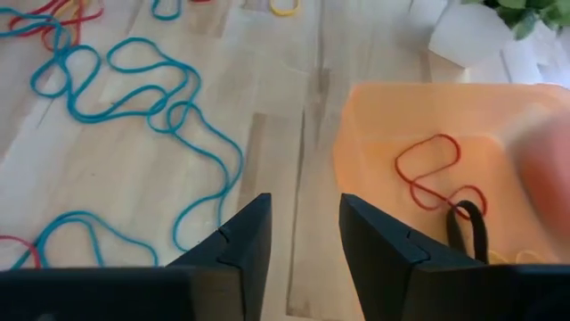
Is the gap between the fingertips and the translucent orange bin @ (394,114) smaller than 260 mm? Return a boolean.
true
